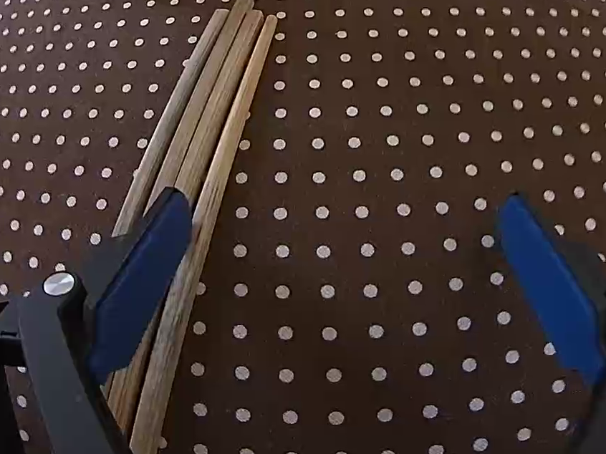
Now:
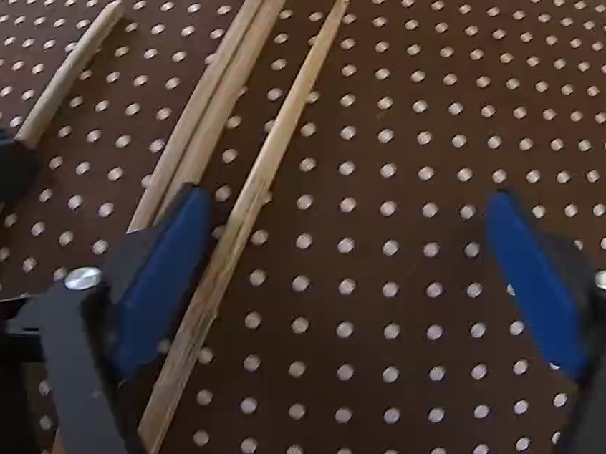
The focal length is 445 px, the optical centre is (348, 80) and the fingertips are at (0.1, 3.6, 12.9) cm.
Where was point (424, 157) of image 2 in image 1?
[395, 158]
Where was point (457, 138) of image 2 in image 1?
[426, 137]
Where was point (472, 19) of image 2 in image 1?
[436, 21]
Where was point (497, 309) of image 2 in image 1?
[481, 302]
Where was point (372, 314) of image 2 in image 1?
[355, 314]
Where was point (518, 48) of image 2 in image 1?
[484, 44]
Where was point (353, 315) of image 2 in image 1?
[336, 317]
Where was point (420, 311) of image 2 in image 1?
[403, 306]
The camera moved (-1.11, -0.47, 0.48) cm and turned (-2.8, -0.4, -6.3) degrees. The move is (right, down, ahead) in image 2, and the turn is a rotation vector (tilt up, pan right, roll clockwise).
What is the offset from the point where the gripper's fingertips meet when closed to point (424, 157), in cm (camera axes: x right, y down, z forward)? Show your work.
Same point in image 1: (395, 158)
Lens distortion: small
Without the rotation = (395, 158) rotated by (2.8, 0.4, 6.3) degrees = (390, 141)
Disparity in x = 390 - 424 = -34 px
Pixels from centre = 390 - 348 = 42 px
Depth = (focal length * move right - pixels from centre * move ahead) / disparity = (445 * (-1.11) - 42 * 0.48) / (-34) = (-493.95 - 20.16) / (-34) = -514.11 / (-34) = 15.1 cm
Right of the camera = (x - centre x) * depth / focal length = (424 - 348) * 15.1 / 445 = 2.6 cm
Down from the camera = (y - centre y) * depth / focal length = (157 - 80) * 15.1 / 445 = 2.6 cm
Offset = (right, down, depth) - fingertips = (2.6, 2.6, 15.1) - (0.1, 3.6, 12.9) = (2.5, -1.0, 2.2) cm
Would closing now pinch that exact spot? no
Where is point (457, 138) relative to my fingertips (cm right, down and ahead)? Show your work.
Same point in image 1: (426, 137)
Lens distortion: small
Without the rotation = (426, 137) rotated by (2.8, 0.4, 6.3) degrees = (423, 123)
Disparity in x = 423 - 457 = -34 px
Pixels from centre = 423 - 348 = 75 px
Depth = (focal length * move right - pixels from centre * move ahead) / disparity = (445 * (-1.11) - 75 * 0.48) / (-34) = (-493.95 - 36) / (-34) = -529.95 / (-34) = 15.6 cm
Right of the camera = (x - centre x) * depth / focal length = (457 - 348) * 15.6 / 445 = 3.8 cm
Down from the camera = (y - centre y) * depth / focal length = (138 - 80) * 15.6 / 445 = 2.0 cm
Offset = (right, down, depth) - fingertips = (3.8, 2.0, 15.6) - (0.1, 3.6, 12.9) = (3.7, -1.6, 2.7) cm
Would closing now pinch that exact spot? no
